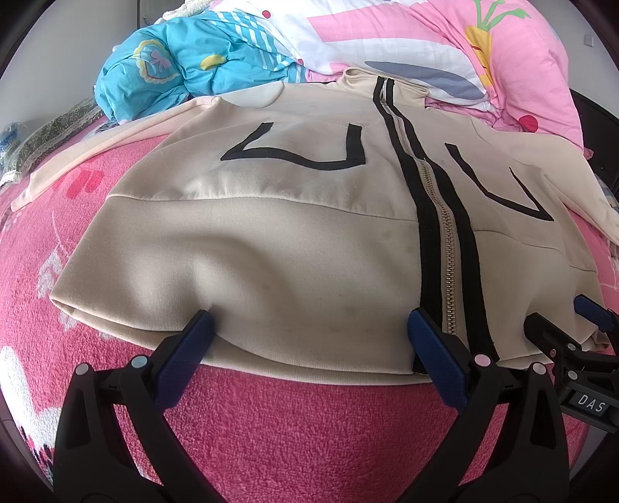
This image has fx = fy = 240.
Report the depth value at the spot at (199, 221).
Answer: 4.3 inches.
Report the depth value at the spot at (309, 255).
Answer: 4.1 inches.
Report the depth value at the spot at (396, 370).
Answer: 3.2 inches.
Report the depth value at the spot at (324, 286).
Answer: 3.8 inches.
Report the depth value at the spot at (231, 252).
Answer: 3.9 inches.
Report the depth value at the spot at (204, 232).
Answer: 4.2 inches.
